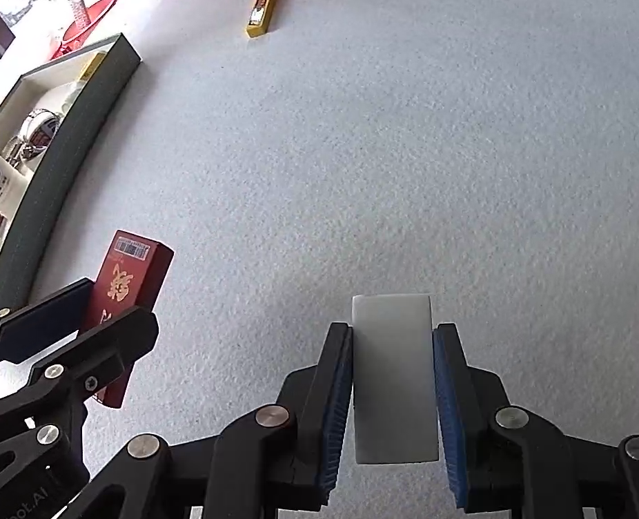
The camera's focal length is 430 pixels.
How far back from the lens is the surface at x=421, y=473?
Roughly 0.145m
So how far away from us is the white oblong block seen at x=395, y=376 in this picture?
Roughly 0.119m
Where along the depth axis is the surface at x=557, y=272, counting from the camera?
Roughly 0.158m
Looking from the camera, how much further away is the surface at x=60, y=252 than the surface at x=417, y=438?
Roughly 0.155m
Please compare the surface at x=634, y=288 and the surface at x=188, y=328 and say which is nearer to the camera.
The surface at x=634, y=288
What distance is the surface at x=347, y=506 from the camera at?
Roughly 0.148m
Between the surface at x=417, y=438 and the surface at x=188, y=328, how far is it?
Roughly 0.133m
